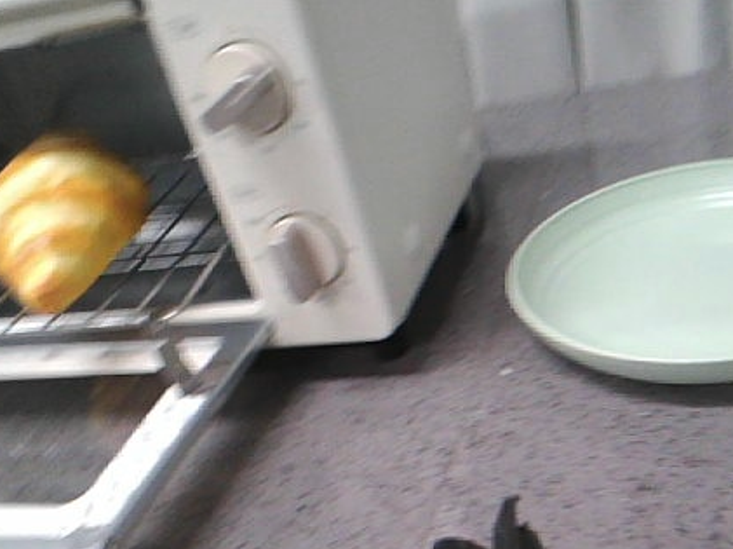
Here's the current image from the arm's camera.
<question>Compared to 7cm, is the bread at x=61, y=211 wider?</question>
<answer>Yes.</answer>
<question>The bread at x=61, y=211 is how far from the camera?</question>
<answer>The bread at x=61, y=211 sits about 40.5cm away.</answer>
